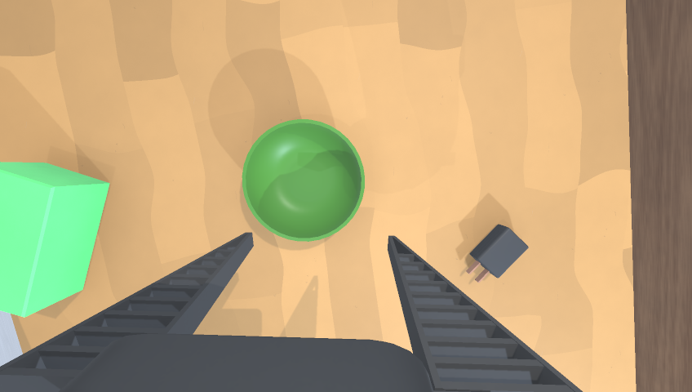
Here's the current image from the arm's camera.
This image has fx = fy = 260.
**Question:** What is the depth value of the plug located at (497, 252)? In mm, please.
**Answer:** 244 mm.

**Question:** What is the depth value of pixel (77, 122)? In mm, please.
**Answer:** 237 mm.

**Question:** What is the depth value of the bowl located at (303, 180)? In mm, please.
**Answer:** 245 mm.

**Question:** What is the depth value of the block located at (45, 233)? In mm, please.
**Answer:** 200 mm.

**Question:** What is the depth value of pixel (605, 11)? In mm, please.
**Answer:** 241 mm.

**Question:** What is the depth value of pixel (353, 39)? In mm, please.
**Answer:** 237 mm.

